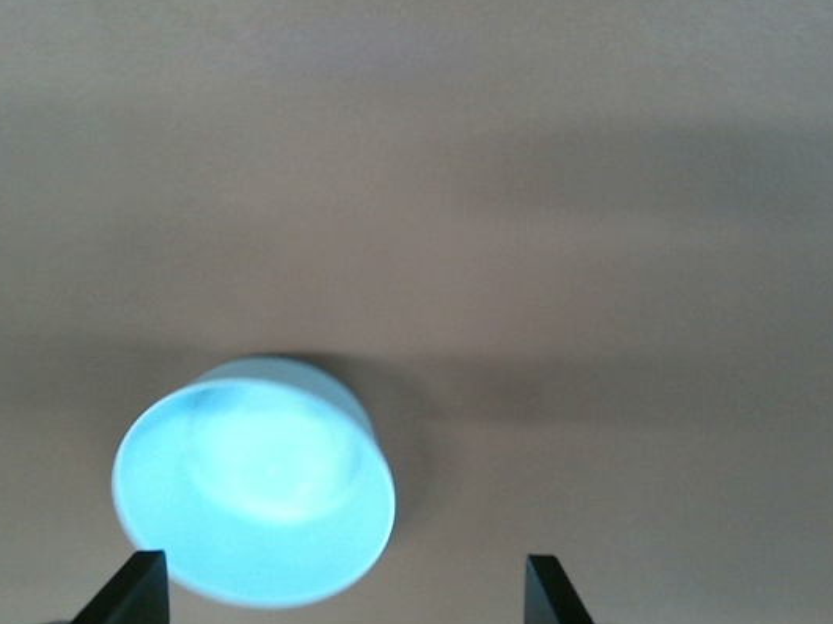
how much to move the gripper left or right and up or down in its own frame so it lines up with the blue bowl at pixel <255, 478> left by 5.6 centimeters and down by 2.3 centimeters
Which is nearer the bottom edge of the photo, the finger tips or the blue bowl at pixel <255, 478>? the finger tips
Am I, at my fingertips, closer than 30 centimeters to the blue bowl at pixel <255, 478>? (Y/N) Y
